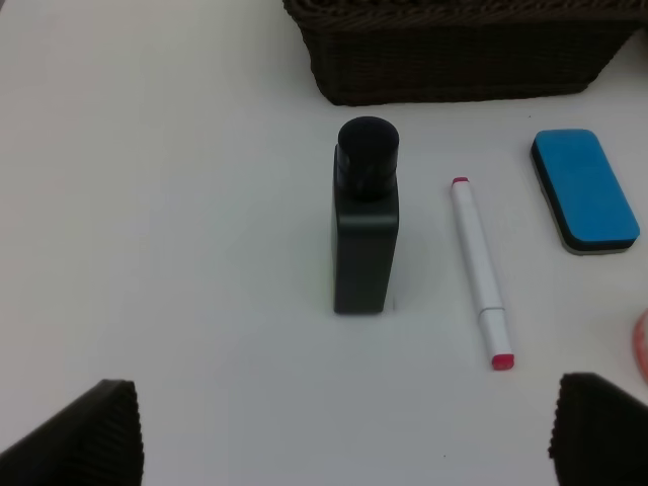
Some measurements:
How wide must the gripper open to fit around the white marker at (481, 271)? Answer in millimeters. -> approx. 17 millimeters
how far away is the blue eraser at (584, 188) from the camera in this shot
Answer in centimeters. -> approx. 46.1 centimeters
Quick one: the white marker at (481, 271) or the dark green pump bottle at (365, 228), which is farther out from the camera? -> the white marker
